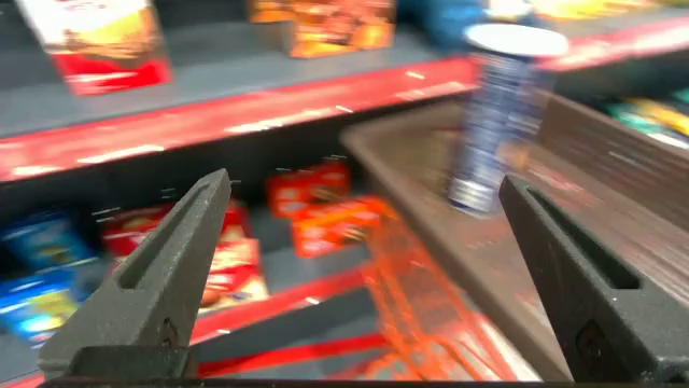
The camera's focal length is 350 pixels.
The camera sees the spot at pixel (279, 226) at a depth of 0.719 m.
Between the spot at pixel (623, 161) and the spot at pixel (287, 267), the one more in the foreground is the spot at pixel (623, 161).
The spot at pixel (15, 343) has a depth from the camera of 0.555 m.
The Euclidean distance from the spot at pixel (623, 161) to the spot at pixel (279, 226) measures 0.571 m.
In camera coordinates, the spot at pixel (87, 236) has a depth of 0.646 m.
